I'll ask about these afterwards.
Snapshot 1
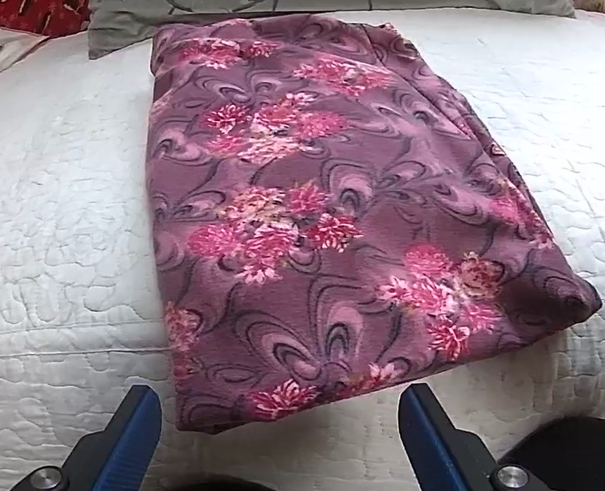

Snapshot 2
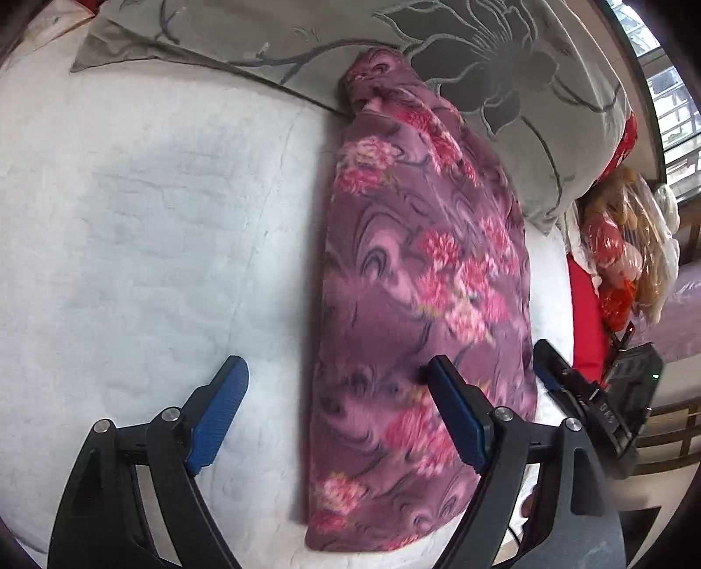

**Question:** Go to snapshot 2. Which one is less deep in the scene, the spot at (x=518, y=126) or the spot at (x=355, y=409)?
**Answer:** The spot at (x=355, y=409)

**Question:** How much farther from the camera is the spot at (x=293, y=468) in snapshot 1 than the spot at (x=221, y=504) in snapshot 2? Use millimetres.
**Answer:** 117 mm

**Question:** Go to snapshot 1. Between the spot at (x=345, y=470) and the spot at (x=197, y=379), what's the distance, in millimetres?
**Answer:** 97 mm

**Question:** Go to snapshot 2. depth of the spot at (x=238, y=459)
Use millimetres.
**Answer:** 102 mm

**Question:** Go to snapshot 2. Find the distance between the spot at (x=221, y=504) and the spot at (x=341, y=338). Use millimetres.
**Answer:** 109 mm

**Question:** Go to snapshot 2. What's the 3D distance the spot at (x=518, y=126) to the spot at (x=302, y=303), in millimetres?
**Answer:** 315 mm

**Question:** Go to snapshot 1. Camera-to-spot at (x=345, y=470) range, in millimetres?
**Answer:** 208 mm

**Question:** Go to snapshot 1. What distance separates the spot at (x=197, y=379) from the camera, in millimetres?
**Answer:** 181 mm

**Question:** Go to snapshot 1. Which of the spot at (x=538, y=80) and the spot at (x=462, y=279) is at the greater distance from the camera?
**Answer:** The spot at (x=538, y=80)

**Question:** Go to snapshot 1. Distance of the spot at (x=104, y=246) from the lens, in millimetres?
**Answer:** 252 mm

